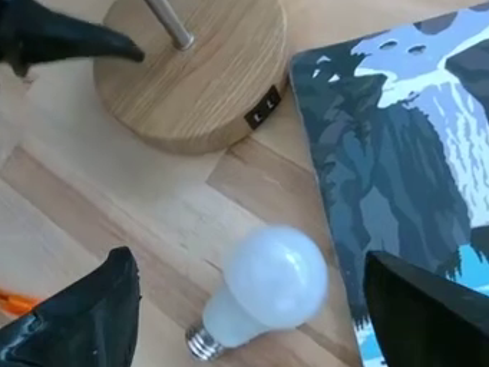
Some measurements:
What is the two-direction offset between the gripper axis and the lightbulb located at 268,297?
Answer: Shift 19mm to the right and 78mm down.
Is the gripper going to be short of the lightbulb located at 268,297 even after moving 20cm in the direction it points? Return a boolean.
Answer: False
